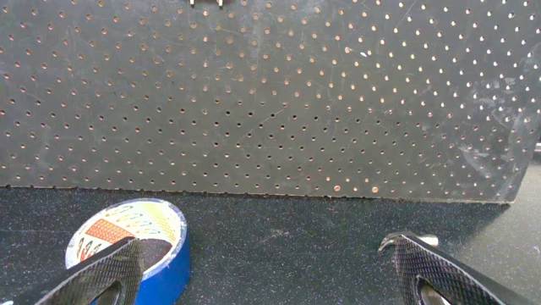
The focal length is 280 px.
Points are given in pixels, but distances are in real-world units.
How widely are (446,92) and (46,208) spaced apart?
479mm

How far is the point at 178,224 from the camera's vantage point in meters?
0.238

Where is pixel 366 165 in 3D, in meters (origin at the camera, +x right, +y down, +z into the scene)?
(0.123, 0.013, 0.349)

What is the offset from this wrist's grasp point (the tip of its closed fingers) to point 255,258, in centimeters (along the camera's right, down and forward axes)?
(-1.3, 7.2, 17.3)

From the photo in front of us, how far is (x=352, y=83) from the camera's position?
0.313 m

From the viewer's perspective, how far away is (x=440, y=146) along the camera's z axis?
1.145ft

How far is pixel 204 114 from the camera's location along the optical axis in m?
0.314

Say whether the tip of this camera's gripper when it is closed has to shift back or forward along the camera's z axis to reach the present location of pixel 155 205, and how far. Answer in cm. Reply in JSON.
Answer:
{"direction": "forward", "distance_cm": 15.5}

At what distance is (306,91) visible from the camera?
0.312 m

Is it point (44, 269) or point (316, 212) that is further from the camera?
point (316, 212)

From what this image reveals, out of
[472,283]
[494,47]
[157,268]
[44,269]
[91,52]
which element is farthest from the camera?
[494,47]

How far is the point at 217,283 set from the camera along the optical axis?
247 millimetres

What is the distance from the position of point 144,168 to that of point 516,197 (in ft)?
1.705

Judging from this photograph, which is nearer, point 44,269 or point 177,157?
point 44,269

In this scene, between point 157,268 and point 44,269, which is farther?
point 44,269

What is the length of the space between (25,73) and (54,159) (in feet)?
0.320

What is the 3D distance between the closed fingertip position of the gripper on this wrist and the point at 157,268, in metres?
0.142

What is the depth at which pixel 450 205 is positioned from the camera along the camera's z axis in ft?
1.219

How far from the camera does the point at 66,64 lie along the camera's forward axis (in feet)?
0.946

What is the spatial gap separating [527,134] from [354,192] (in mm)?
232

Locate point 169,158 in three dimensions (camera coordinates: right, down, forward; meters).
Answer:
(-0.119, 0.005, 0.330)

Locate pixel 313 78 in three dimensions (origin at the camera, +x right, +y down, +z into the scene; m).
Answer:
(0.049, -0.085, 0.307)

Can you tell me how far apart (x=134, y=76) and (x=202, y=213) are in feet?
0.549

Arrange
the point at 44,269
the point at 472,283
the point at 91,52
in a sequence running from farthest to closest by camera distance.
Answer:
the point at 91,52
the point at 44,269
the point at 472,283

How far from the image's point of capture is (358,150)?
1.121 ft

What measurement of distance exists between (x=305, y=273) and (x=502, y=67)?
327mm

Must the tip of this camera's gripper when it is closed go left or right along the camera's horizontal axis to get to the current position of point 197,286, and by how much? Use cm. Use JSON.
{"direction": "left", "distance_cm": 6.3}
